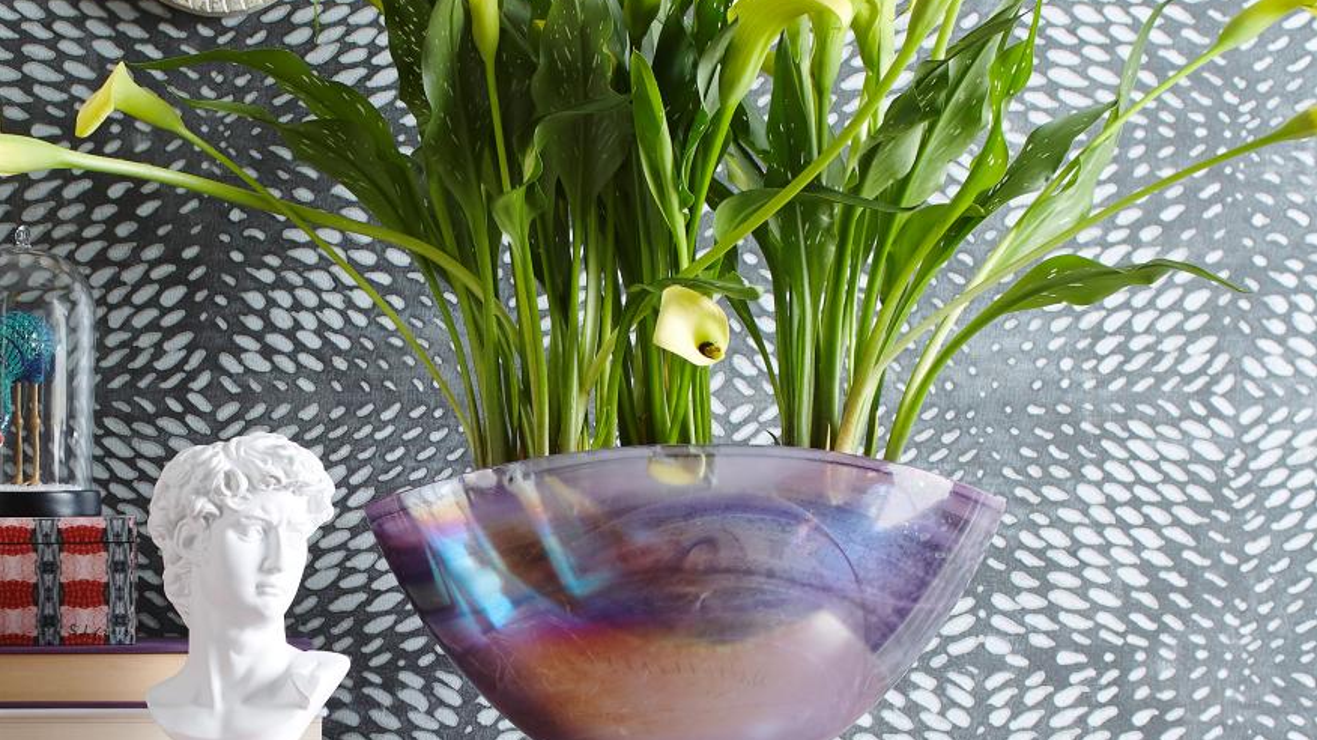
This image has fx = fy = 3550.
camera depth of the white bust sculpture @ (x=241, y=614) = 1.88 metres
